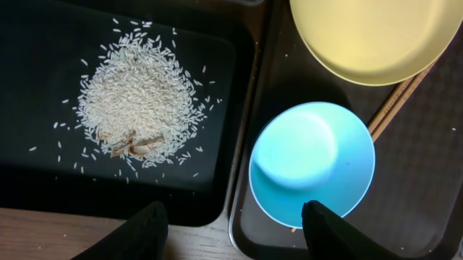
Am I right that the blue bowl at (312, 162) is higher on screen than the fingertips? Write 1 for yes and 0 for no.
1.
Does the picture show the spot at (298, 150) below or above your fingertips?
The spot at (298, 150) appears above the fingertips in the picture.
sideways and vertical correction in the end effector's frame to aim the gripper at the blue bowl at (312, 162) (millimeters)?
It's 89 mm right and 75 mm down.
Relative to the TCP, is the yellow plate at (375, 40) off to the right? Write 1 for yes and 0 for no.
1
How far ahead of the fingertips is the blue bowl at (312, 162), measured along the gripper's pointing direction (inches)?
Roughly 5.8 in.
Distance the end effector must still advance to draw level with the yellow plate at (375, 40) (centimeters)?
The yellow plate at (375, 40) is 19.2 cm ahead.
